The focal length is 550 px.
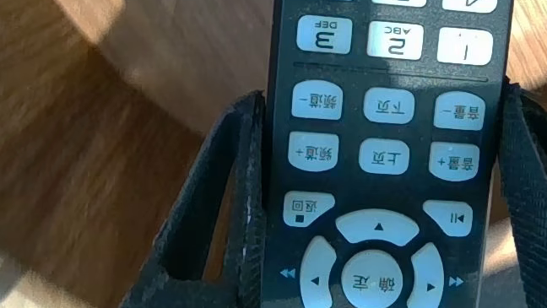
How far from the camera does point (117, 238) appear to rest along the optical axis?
0.584ft

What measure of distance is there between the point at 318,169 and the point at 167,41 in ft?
0.449

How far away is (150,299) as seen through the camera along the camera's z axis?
7.0 cm

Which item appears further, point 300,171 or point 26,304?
point 26,304

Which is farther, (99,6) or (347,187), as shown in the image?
(99,6)

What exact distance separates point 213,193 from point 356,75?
0.034 metres

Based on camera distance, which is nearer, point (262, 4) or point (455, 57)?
point (455, 57)

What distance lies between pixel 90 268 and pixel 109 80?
8.5 cm

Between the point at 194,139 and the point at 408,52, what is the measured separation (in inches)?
6.01

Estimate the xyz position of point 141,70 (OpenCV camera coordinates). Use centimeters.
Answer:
(-5.5, -3.5, 22.8)

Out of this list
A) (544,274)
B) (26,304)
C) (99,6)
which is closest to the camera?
(544,274)

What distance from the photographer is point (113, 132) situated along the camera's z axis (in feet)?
0.678

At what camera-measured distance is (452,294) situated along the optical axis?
0.105 metres

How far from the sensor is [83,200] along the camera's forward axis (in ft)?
0.586

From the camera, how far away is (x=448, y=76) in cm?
9.8

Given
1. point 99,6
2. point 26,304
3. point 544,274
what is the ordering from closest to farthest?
point 544,274 → point 26,304 → point 99,6

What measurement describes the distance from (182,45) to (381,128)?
0.454ft

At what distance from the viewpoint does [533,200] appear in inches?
3.32

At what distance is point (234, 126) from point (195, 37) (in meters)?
0.127

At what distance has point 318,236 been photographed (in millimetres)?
105

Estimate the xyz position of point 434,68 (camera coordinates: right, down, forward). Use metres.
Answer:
(0.030, -0.016, 0.098)

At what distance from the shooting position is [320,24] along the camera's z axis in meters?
0.097

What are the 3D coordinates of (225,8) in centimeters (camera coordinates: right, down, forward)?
(-1.8, -5.7, 20.9)
